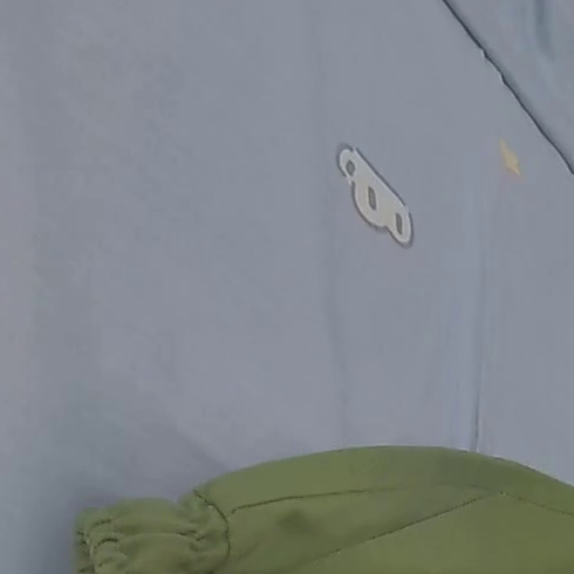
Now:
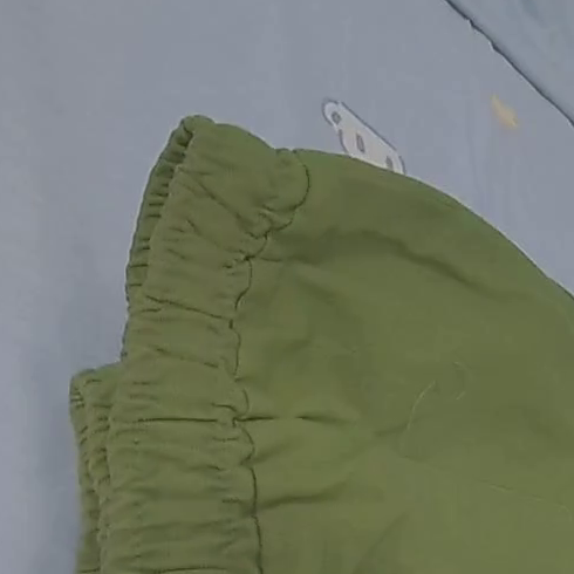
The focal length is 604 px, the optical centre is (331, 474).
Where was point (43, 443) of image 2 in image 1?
out of view
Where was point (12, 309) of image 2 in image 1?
out of view
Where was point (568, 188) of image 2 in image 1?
[561, 241]
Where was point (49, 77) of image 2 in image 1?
[50, 112]
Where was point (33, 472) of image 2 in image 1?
out of view
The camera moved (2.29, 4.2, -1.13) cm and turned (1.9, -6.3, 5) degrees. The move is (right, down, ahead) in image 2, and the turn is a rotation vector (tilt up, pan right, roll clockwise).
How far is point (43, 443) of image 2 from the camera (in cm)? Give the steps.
In image 1: out of view, so can't triangulate
Depth by eye: about 14.3 cm
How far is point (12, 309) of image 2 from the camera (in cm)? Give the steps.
In image 1: out of view, so can't triangulate
Depth by eye: about 14.6 cm
